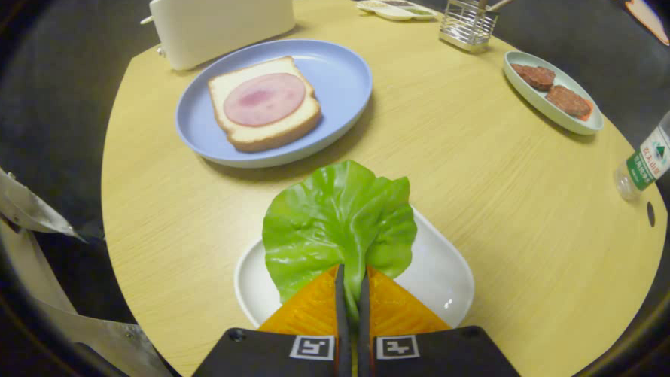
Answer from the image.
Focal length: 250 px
1. Let me know the depth of the toaster at (223, 15).
(a) 49.3 cm
(b) 23.5 cm
(b) 23.5 cm
2. Which lies at a shorter distance from the camera: the lettuce leaf at (339, 222) or the blue plate at (335, 86)?
(a) the lettuce leaf
(b) the blue plate
(a) the lettuce leaf
3. So how far away from us is the spot at pixel (325, 19) in this picture?
(a) 83.8 cm
(b) 8.1 cm
(c) 17.6 cm
(d) 38.4 cm
(d) 38.4 cm
4. Can you tell if the white tray at (442, 278) is closer to the camera than the spot at pixel (156, 126)?
(a) No
(b) Yes
(b) Yes
5. For this image, determine the depth of the round table at (487, 150).
(a) 21.1 cm
(b) 37.8 cm
(a) 21.1 cm
6. Could you estimate how far the spot at pixel (522, 146) is from the camera?
(a) 99.9 cm
(b) 216.6 cm
(c) 21.2 cm
(d) 46.0 cm
(c) 21.2 cm
7. the spot at pixel (455, 283) vs the spot at pixel (449, 31), which is further away
(a) the spot at pixel (449, 31)
(b) the spot at pixel (455, 283)
(a) the spot at pixel (449, 31)
8. depth from camera for the spot at pixel (186, 272)
(a) 3.6 cm
(b) 7.6 cm
(c) 1.7 cm
(d) 15.8 cm
(d) 15.8 cm
